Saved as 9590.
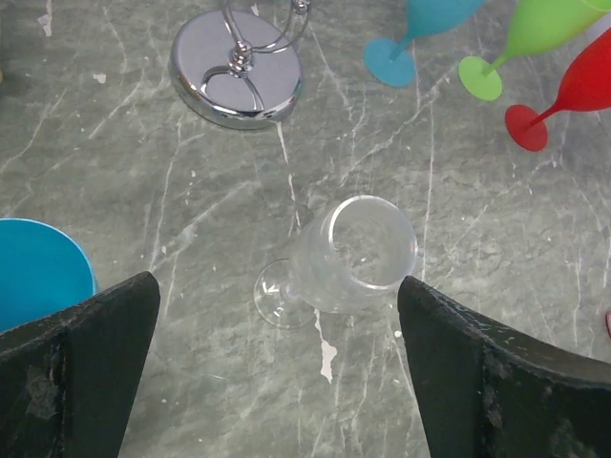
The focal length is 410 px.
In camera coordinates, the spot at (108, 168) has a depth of 0.38 meters.
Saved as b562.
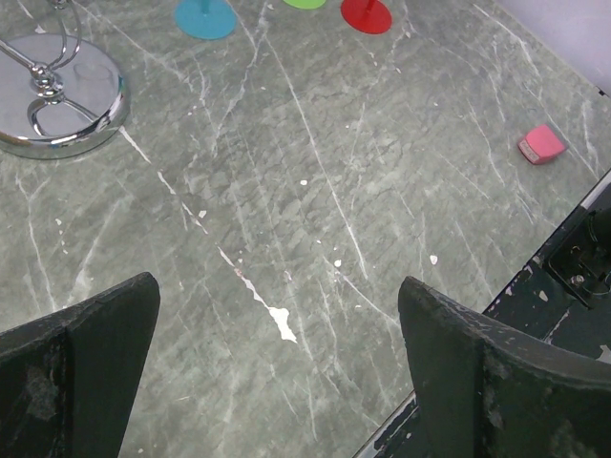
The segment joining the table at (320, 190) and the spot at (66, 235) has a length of 0.25 meters.
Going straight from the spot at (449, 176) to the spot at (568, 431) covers 0.46 meters.
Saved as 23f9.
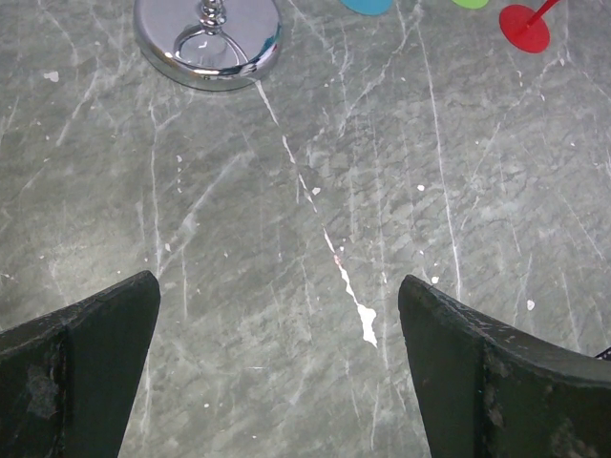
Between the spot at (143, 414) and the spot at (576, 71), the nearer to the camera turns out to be the spot at (143, 414).
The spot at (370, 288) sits 0.38 meters from the camera.
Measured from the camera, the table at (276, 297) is 0.35 meters away.
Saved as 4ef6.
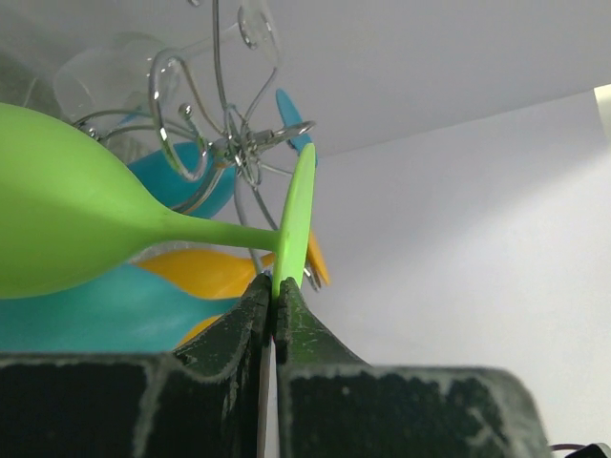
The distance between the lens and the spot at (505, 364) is 0.80 meters.
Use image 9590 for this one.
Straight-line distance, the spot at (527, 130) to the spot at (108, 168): 0.55 meters.
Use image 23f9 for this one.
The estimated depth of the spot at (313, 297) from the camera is 0.36 meters.
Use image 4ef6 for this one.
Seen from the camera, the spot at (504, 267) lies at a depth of 0.83 meters.
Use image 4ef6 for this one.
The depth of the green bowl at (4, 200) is 0.13 meters.
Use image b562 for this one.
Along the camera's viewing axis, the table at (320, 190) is 0.44 meters out.
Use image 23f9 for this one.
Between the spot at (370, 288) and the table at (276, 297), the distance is 0.09 meters.
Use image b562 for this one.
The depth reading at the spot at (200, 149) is 0.43 meters.
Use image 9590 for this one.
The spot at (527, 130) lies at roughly 0.59 meters from the camera.
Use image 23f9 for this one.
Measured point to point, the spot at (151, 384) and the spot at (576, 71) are 0.61 meters apart.
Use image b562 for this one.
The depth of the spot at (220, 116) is 0.45 meters.
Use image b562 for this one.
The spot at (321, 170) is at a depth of 0.45 meters.
